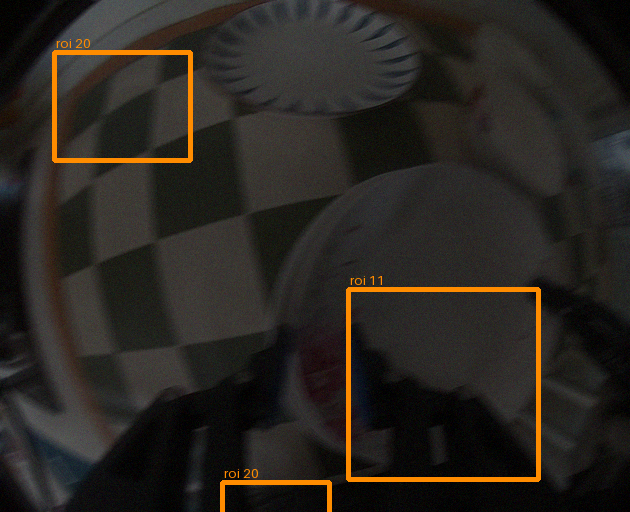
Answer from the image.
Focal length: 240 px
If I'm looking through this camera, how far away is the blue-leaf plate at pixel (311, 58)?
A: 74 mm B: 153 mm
B
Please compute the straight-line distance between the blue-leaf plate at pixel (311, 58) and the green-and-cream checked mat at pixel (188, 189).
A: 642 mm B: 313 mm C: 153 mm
C
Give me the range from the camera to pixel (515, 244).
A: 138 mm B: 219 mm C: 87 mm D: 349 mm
A
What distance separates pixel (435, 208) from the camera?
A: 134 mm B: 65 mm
A
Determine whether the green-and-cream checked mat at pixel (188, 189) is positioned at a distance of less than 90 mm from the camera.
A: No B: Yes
A
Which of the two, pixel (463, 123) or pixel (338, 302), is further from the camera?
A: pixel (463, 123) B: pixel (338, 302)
A
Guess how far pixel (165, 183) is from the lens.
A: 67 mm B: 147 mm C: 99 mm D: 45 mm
B
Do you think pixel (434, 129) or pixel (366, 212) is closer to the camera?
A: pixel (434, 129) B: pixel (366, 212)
B
